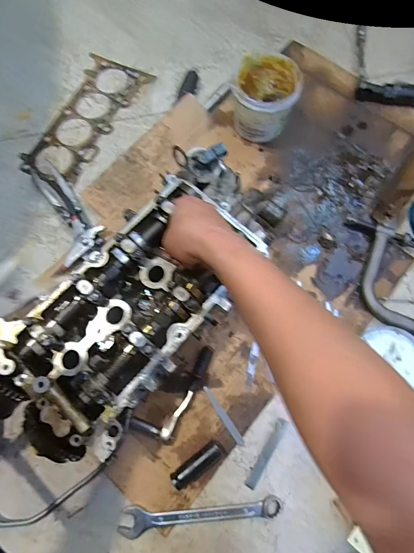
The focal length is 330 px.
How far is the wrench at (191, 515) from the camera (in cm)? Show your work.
Edges: (119, 523), (280, 511)
Real size across the view ≈ 22.2 cm
Size in pixels = sqrt((280 - 119)^2 + (523 - 511)^2) = 161 px
Depth = focal length * real size / size in pixels = 330 * 22.2 / 161 = 45.5 cm
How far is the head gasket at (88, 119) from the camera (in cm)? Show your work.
Edges: (107, 58), (26, 174)
Real size across the view ≈ 29.5 cm
Size in pixels = sqrt((107 - 26)^2 + (174 - 58)^2) = 141 px
Depth = focal length * real size / size in pixels = 330 * 29.5 / 141 = 69.0 cm
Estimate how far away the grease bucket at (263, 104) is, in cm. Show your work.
Edges: (265, 54), (265, 143)
Real size across the view ≈ 17.0 cm
Size in pixels = 143 - 54 = 89 px
Depth = focal length * real size / size in pixels = 330 * 17.0 / 89 = 63.0 cm
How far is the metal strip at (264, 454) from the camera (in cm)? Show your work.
Edges: (285, 419), (248, 487)
Real size across the view ≈ 11.4 cm
Size in pixels = sqrt((285 - 248)^2 + (487 - 419)^2) = 77 px
Depth = focal length * real size / size in pixels = 330 * 11.4 / 77 = 48.9 cm
